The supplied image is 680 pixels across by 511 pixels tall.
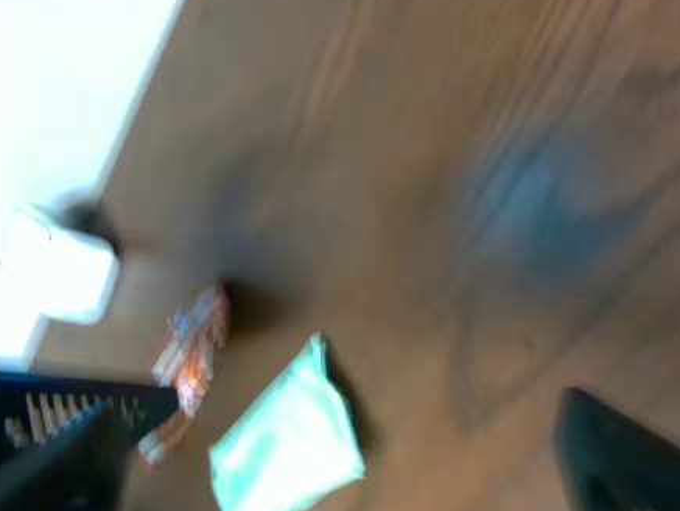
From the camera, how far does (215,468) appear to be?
13.25 inches

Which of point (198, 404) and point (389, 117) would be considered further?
point (198, 404)

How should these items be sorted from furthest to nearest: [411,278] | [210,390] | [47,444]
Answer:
[210,390] → [411,278] → [47,444]

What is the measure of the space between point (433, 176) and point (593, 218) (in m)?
0.090

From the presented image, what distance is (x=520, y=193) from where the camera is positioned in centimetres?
24.6

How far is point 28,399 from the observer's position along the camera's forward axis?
17.3 centimetres

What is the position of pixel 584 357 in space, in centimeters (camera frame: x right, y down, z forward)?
(10.3, 4.3, 21.3)

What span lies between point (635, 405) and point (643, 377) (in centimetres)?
1.1

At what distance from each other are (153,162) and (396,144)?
0.325 m

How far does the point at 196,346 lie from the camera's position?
1.209 ft

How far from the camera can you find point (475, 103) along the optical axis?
0.274 m

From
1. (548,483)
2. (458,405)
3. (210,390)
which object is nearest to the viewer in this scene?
(548,483)

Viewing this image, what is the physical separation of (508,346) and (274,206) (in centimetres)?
20.5

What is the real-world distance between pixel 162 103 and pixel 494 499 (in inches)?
19.54

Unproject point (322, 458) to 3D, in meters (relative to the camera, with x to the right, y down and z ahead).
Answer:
(-0.009, 0.106, 0.264)

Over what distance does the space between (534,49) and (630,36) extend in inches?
1.75

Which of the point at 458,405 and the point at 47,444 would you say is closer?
the point at 47,444

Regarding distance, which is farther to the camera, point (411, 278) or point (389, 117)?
point (389, 117)

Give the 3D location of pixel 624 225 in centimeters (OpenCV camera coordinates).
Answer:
(11.9, -1.3, 21.2)

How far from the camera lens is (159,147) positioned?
53.1cm

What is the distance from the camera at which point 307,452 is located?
0.270 meters

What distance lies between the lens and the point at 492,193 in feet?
0.841

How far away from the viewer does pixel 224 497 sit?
31.8 cm
